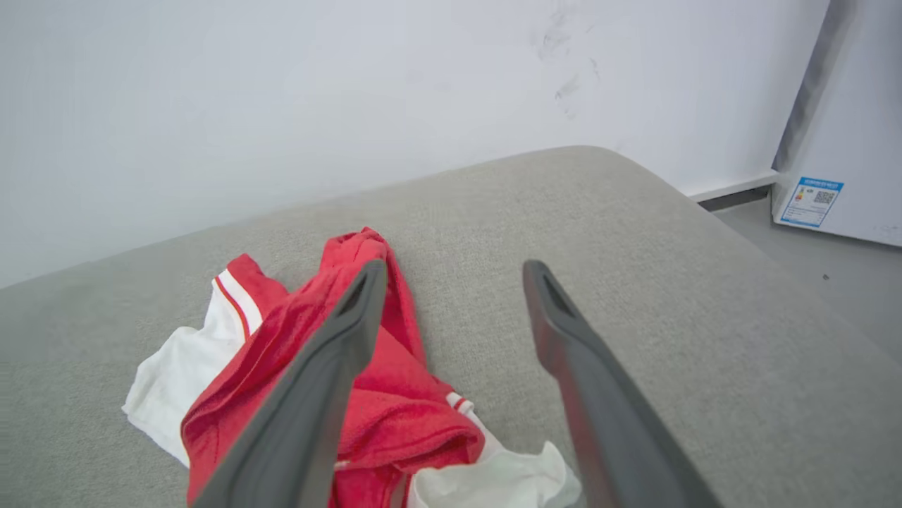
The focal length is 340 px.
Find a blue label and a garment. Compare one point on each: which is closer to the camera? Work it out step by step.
Blue label: at (810, 200), depth ≈ 69.0 cm
Garment: at (395, 416), depth ≈ 15.5 cm
Comparison: 15.5 < 69.0
Closer to the camera: garment
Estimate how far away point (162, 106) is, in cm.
52.8
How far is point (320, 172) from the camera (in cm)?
62.8
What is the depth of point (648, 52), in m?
0.594
